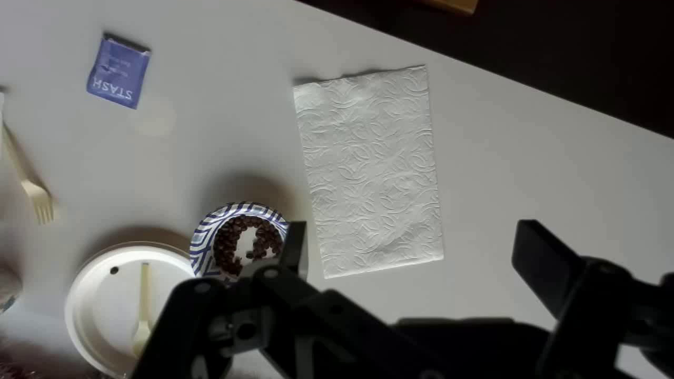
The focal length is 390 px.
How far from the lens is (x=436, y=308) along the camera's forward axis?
59.9 cm

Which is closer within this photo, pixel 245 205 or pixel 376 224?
pixel 245 205

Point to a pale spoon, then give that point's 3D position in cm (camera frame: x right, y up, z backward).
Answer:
[145, 295], at (-28.2, -15.1, -56.3)

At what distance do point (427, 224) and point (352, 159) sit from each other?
0.147m

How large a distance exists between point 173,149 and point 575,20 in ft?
4.449

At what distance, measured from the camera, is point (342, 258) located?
0.571 metres

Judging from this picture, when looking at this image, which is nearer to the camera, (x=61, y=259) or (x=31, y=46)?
(x=31, y=46)

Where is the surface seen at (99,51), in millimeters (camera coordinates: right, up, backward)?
(-300, 176, -486)

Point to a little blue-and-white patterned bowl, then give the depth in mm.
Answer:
[205,242], 527 mm

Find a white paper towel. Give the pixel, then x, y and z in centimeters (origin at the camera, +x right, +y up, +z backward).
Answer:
(371,173), at (4.6, 2.5, -54.7)

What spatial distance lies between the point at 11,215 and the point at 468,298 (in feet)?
2.183

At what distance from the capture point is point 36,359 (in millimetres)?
572

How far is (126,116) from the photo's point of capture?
0.512m

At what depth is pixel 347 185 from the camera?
1.799 ft

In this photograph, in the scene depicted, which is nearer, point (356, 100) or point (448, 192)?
point (356, 100)

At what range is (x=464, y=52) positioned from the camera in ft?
4.175

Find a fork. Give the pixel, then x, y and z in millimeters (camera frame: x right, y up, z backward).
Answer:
[37, 191], at (-406, 0, -521)

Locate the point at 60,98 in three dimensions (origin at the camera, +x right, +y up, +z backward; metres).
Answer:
(-0.361, 0.122, -0.502)

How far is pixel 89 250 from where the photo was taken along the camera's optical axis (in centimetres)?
54.5

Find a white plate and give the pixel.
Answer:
[78, 305]

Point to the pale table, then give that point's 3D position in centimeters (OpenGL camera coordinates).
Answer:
(210, 63), at (-16.7, 16.8, -50.4)

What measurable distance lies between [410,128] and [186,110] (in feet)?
1.000

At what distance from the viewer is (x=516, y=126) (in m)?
0.545
